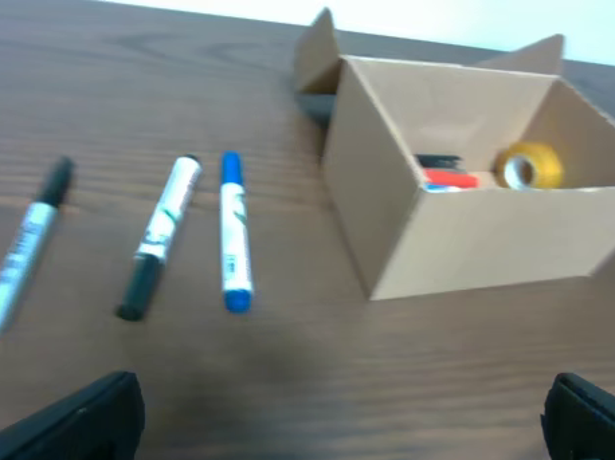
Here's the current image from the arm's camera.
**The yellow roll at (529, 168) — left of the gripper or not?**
No

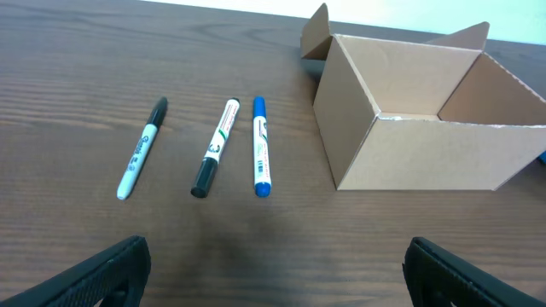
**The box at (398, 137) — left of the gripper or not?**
No

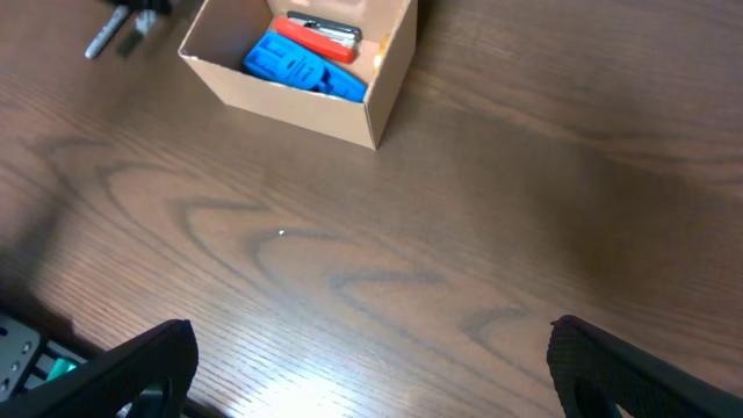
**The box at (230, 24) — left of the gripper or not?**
Yes

